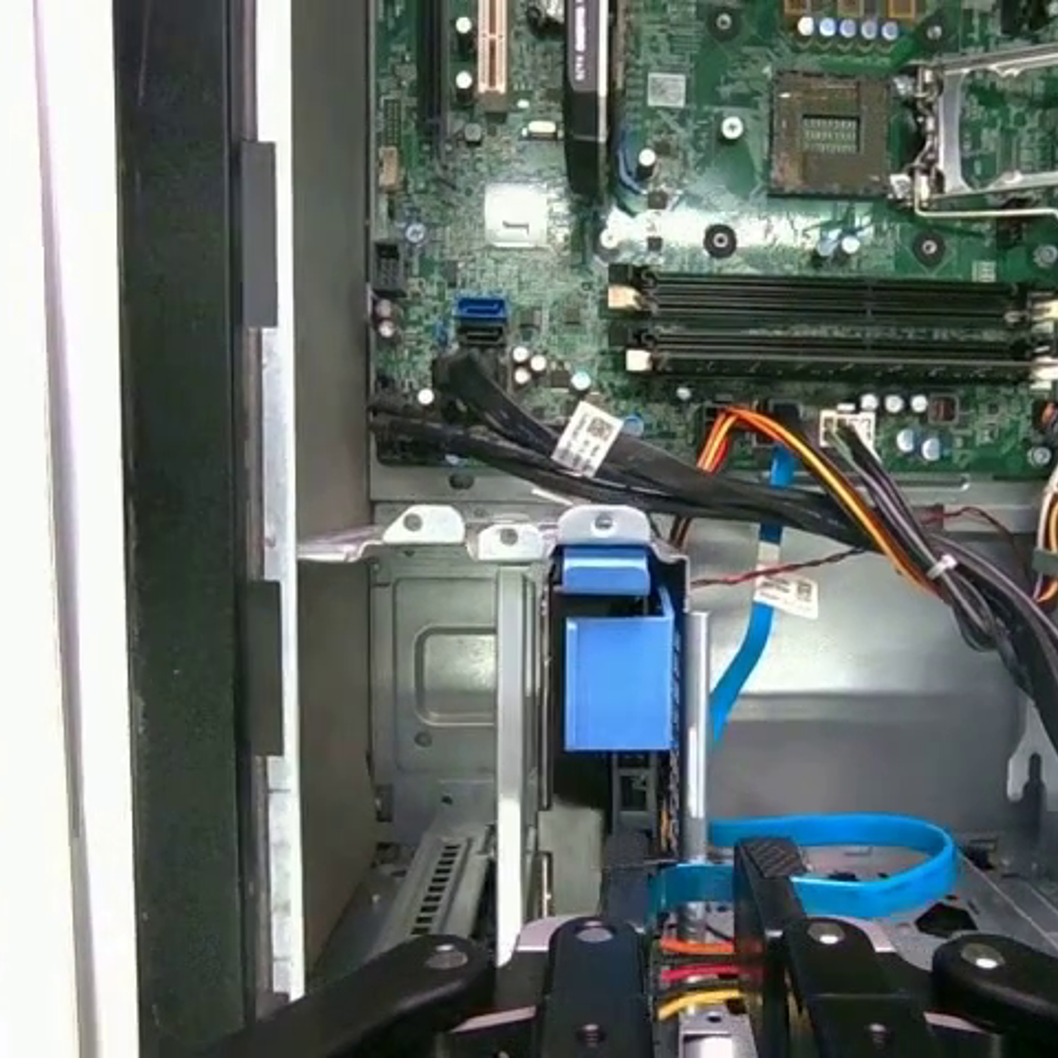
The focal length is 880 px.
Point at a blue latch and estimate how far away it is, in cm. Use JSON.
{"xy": [622, 660], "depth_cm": 17.1}
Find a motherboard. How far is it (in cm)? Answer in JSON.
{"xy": [640, 199], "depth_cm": 30.6}
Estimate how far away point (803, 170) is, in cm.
30.8
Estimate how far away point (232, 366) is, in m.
0.149
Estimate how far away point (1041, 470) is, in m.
0.320
